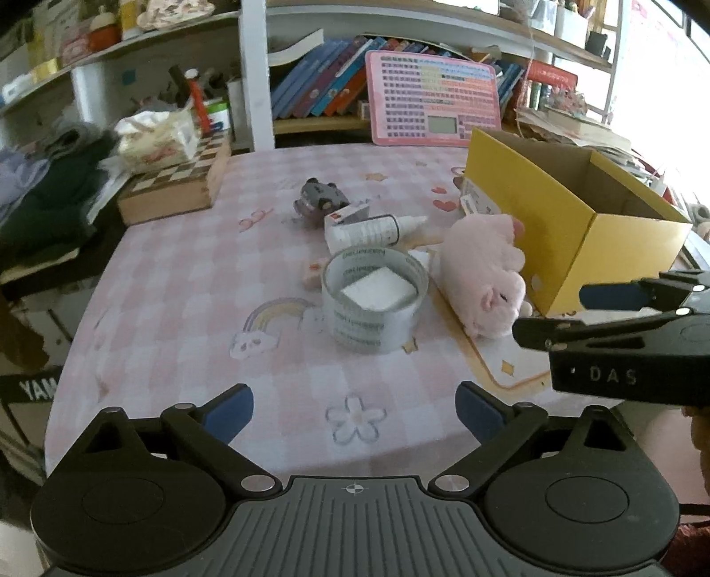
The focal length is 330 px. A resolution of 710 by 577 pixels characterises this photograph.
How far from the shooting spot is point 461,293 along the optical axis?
255mm

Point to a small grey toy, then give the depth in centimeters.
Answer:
(319, 197), 34.1 centimeters

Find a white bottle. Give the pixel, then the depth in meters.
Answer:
(372, 231), 0.328 meters

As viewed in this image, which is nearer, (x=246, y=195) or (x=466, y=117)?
(x=246, y=195)

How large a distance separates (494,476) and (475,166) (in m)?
0.389

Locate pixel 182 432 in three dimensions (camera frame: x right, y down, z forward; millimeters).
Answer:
(-47, 35, 77)

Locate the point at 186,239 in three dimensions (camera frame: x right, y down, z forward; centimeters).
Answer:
(-21.0, -8.2, 36.7)

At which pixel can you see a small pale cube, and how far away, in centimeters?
(380,289), 26.8 centimeters

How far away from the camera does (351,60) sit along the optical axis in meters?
0.564

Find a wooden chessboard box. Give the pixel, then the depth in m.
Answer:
(177,182), 0.388 m

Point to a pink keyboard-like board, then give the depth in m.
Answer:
(435, 102), 0.598 m

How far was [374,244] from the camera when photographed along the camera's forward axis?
1.094 ft

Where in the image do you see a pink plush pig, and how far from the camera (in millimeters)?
[488, 275], 243 millimeters

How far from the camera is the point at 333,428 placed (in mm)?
210

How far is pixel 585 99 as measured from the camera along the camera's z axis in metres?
0.681

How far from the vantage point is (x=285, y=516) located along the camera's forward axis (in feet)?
0.165

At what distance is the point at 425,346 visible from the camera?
0.261 m

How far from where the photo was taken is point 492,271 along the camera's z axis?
9.59 inches

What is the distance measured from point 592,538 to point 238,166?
63.0cm

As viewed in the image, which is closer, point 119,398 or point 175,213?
point 119,398

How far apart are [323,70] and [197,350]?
63.0cm

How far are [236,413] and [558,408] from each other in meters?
0.231

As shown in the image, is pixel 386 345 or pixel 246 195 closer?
pixel 386 345
